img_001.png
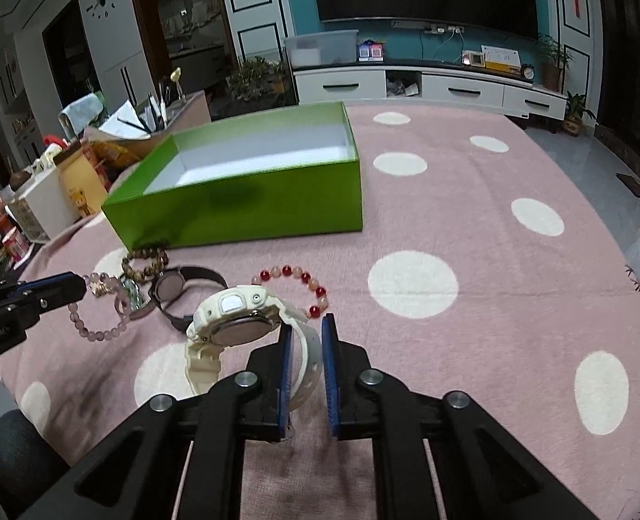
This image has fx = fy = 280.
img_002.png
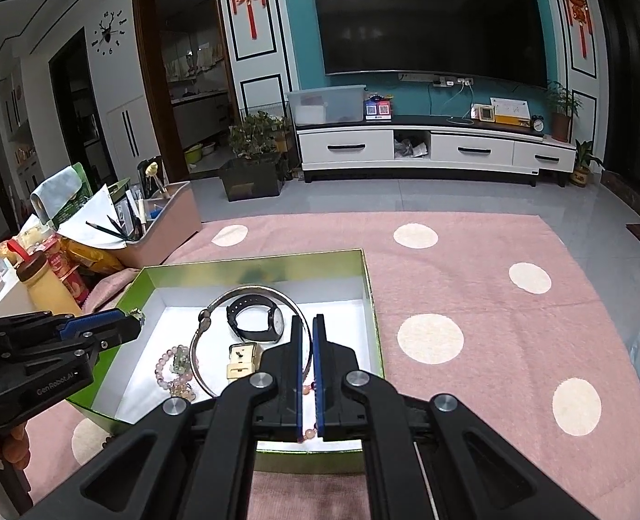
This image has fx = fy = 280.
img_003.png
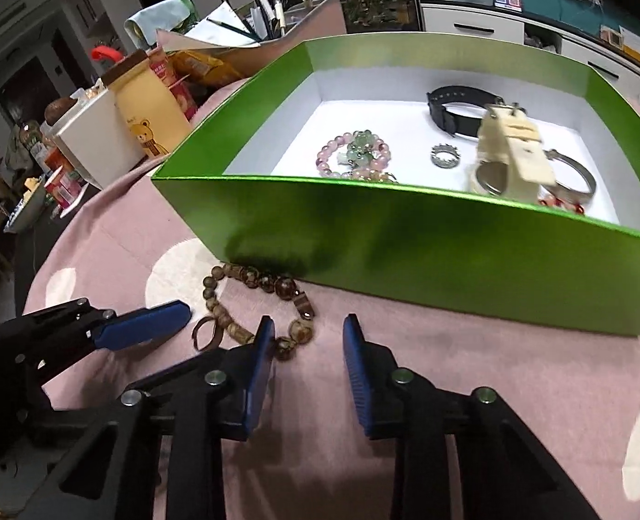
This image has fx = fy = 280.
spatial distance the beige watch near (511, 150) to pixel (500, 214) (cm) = 5.9
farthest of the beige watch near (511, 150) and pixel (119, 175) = pixel (119, 175)
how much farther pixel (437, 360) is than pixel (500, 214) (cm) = 4.8
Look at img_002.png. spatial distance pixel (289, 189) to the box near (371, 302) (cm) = 168.1
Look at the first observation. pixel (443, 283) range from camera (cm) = 20.9
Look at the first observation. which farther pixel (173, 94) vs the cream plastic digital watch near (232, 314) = pixel (173, 94)
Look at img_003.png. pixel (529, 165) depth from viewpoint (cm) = 9.1
